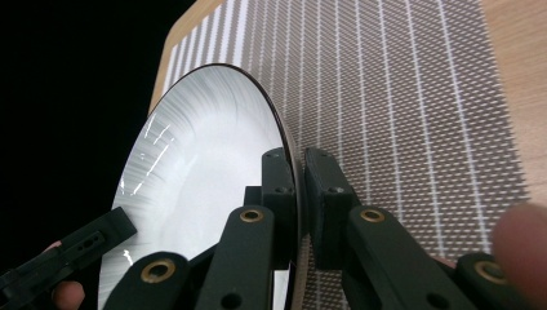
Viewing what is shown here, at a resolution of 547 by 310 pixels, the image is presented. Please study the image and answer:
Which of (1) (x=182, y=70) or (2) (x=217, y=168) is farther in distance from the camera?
(1) (x=182, y=70)

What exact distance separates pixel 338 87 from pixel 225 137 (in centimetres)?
7.8

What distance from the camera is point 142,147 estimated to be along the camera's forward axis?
20.9 cm

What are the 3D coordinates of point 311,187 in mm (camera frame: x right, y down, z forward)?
(11, 10, 83)

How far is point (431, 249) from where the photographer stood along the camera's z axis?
0.098 m

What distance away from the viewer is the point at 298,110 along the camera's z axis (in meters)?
0.164

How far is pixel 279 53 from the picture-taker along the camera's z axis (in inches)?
7.62

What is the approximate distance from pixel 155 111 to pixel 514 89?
0.199 meters

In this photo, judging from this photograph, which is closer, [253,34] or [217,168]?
[217,168]

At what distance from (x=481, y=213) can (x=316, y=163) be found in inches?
2.24

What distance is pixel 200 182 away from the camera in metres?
0.192

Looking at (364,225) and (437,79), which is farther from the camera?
(437,79)

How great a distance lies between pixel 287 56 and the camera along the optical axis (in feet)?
0.613

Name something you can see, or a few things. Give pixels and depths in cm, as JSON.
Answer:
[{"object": "plate", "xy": [200, 168], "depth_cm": 19.5}]

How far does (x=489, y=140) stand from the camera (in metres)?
0.095

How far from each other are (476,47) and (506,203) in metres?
0.060

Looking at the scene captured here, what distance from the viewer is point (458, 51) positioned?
0.111 meters

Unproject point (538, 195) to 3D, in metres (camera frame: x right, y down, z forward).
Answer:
(0.079, 0.012, 0.083)
